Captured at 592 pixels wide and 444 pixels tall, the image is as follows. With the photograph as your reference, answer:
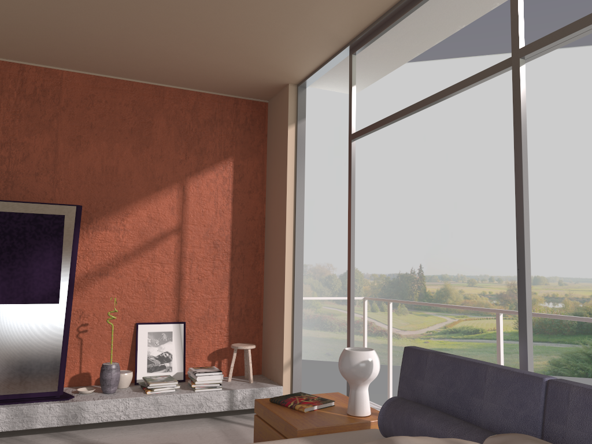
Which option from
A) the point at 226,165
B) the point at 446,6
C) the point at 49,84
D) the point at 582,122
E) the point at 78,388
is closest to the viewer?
the point at 446,6

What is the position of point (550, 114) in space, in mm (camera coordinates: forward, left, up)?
(20136, -10002, 4212)

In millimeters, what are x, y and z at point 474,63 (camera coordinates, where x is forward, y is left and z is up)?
(21154, -7359, 6524)

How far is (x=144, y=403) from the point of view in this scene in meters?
4.23

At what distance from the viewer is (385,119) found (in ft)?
12.0

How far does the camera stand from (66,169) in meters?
4.69

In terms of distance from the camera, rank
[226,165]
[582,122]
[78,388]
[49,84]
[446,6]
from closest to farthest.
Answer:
[446,6] < [78,388] < [49,84] < [226,165] < [582,122]

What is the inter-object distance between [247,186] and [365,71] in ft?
5.47

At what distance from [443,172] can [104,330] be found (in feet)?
60.3

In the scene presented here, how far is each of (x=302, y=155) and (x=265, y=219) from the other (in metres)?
0.85

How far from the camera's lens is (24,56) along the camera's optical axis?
177 inches

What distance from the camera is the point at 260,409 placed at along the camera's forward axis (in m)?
2.93

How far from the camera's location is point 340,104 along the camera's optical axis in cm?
2255

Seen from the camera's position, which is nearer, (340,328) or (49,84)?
(49,84)

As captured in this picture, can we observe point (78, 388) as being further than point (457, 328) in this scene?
No

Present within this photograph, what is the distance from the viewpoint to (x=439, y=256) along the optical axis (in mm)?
20748

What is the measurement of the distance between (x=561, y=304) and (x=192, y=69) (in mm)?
18836

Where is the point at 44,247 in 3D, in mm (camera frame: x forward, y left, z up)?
(4188, 2052, -205)

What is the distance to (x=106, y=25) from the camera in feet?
12.8

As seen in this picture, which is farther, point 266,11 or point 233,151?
point 233,151

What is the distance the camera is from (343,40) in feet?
13.4

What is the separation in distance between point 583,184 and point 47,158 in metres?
20.0

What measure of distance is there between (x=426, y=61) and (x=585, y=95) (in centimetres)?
630
